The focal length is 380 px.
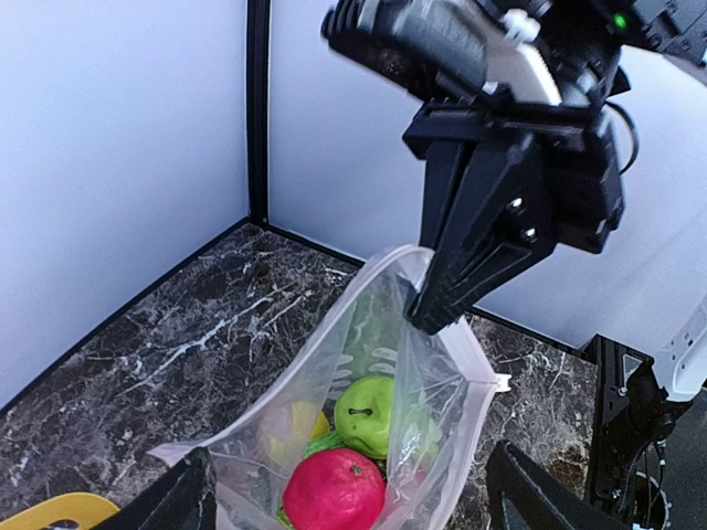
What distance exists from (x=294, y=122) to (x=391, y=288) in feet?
1.904

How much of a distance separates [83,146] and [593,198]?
0.538 meters

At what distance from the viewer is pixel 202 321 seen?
0.534m

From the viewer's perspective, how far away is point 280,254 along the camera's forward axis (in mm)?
676

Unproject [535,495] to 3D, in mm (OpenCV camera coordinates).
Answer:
(41, 49, 64)

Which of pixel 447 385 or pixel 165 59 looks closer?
pixel 447 385

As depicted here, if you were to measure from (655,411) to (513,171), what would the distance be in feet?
1.286

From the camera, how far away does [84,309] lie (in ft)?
1.589

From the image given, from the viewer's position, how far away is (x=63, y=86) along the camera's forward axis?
33.9 centimetres

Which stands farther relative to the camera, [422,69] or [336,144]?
[336,144]

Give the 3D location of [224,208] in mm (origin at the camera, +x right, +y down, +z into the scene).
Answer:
(-234, -114, 714)

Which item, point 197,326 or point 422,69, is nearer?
point 422,69

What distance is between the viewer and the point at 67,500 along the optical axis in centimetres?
21.3

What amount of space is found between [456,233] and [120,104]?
50.0 cm

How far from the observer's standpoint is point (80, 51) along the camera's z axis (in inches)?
13.28

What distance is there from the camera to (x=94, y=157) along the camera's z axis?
423mm

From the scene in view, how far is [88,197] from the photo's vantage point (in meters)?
0.438

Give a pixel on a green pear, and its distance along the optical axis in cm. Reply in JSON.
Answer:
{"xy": [367, 412], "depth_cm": 30.4}
